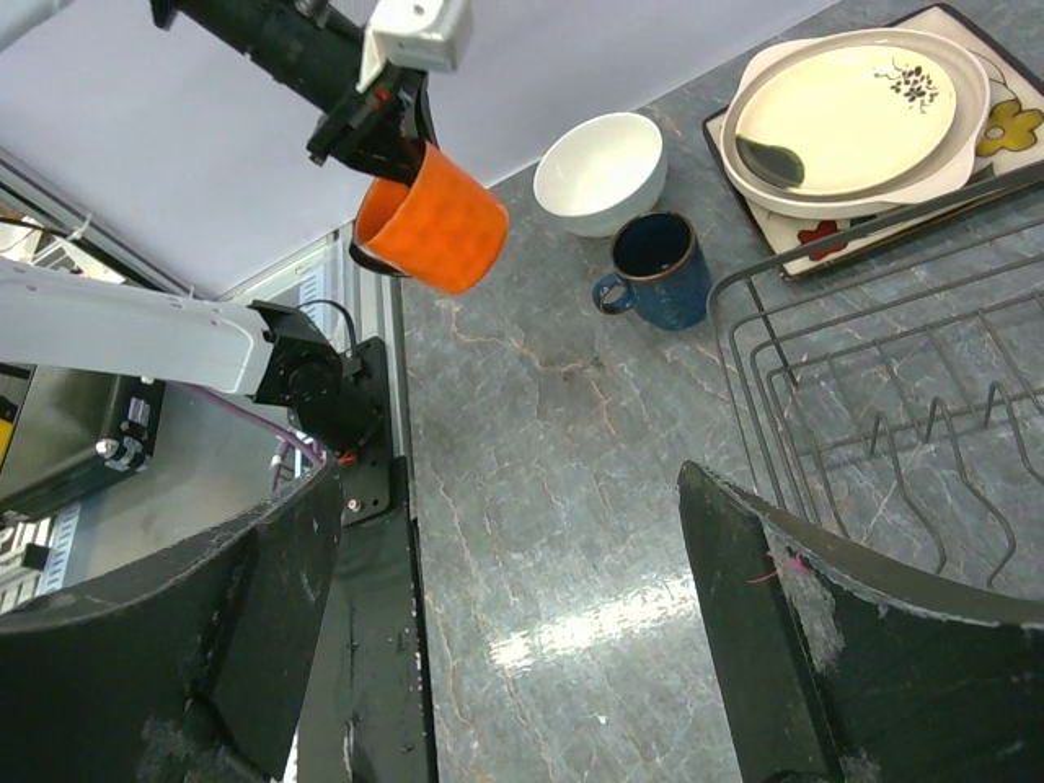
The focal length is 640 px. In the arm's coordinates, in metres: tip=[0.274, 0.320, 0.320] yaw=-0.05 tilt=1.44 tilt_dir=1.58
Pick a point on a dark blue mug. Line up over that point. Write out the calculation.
Dark blue mug: pixel (661, 276)
Spot straight below the gripper: (723, 672)
Error right in the picture ≈ 0.014 m (measured in the arm's xy plane; from this camera angle, the point appears left of the landing spot)
Error up in the picture ≈ 0.243 m
Picture right, in the arm's axes = (cos(yaw), sin(yaw)) = (cos(-0.05), sin(-0.05)) = (0.999, -0.050)
Picture up, in the arm's axes = (-sin(yaw), cos(yaw)) = (0.050, 0.999)
Move = error right × picture right + error up × picture up = 0.014 × (0.999, -0.050) + 0.243 × (0.050, 0.999) = (0.026, 0.242) m
New position = tip + move = (0.274, 0.320) + (0.026, 0.242) = (0.300, 0.562) m
Length of the move = √(0.026² + 0.242²) = 0.243 m
Lined up before the move (within 0.02 m)? 0.243 ≥ 0.02, so no
